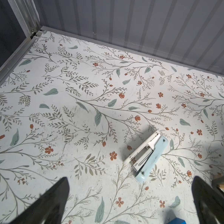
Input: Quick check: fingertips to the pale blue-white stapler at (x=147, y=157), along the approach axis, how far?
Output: 12.8 centimetres
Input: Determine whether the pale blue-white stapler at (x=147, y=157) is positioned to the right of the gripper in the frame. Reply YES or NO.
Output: YES
